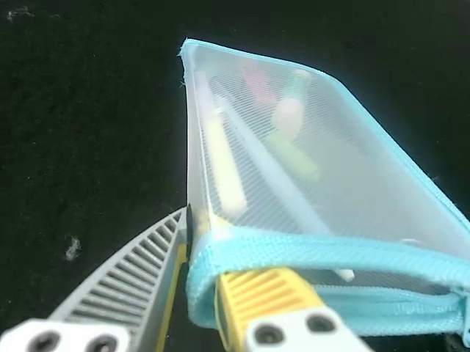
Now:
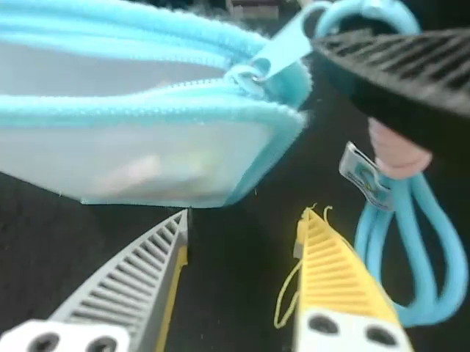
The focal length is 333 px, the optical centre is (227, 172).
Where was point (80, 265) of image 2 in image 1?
[123, 168]
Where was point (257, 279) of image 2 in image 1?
hidden
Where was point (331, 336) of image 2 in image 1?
on the gripper
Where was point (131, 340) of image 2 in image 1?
on the gripper
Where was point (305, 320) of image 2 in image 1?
on the gripper
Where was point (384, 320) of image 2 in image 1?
on the gripper
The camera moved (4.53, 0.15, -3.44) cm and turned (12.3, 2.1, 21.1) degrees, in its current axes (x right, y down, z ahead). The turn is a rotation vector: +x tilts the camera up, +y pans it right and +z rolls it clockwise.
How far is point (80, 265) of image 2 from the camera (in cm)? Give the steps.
Match in image 1: (123, 168)
Lens distortion: small
With the camera's turn undone = (123, 168) rotated by (-12.3, -2.1, -21.1) degrees = (125, 281)
Disparity in x = 125 - 80 = 45 px
Pixels from centre = 125 - 227 = -102 px
Depth = (focal length · move right - pixels from centre · move ahead) / disparity = (333 · 4.53 - (-102) · (-3.44)) / 45 = (1508.49 - 350.88) / 45 = 1157.61 / 45 = 25.7 cm
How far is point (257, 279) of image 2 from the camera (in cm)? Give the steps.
Match in image 1: hidden, so can't triangulate
Depth ≈ 25.9 cm
